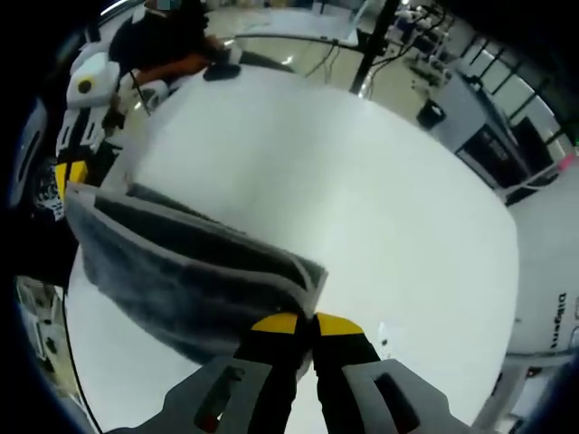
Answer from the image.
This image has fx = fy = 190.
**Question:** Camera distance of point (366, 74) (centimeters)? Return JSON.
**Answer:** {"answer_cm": 43.4}

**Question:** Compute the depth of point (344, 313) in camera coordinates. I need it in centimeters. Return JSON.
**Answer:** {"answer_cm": 22.6}

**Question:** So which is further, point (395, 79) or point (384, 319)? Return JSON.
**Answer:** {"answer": "point (395, 79)"}

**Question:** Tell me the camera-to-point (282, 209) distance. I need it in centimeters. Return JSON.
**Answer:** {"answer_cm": 25.5}

